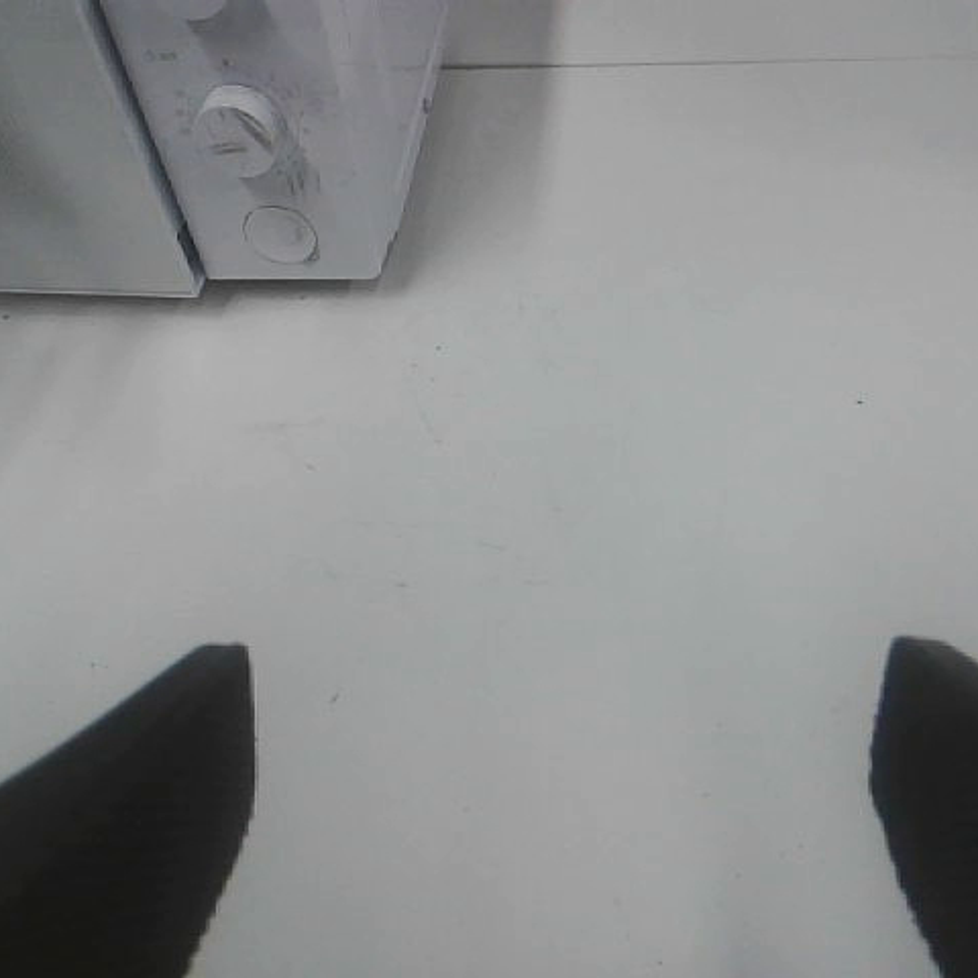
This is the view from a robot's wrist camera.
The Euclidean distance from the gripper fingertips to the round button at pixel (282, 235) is seventeen inches.
